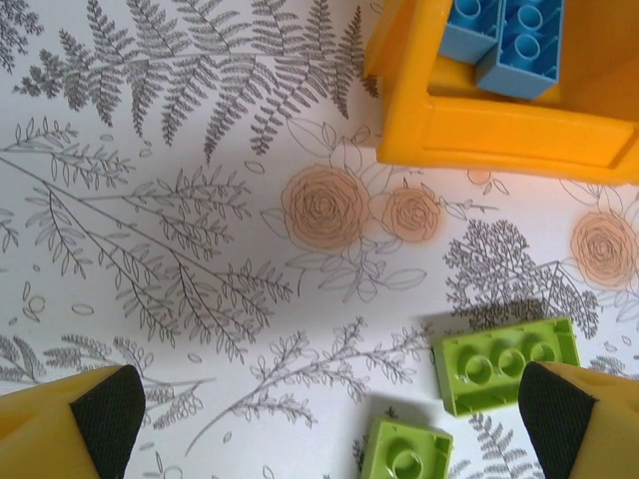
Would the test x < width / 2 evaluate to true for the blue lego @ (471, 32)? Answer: No
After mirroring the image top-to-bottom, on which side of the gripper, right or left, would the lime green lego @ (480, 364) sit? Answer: Right
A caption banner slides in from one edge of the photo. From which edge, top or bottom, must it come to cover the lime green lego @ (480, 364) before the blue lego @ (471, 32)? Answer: Bottom
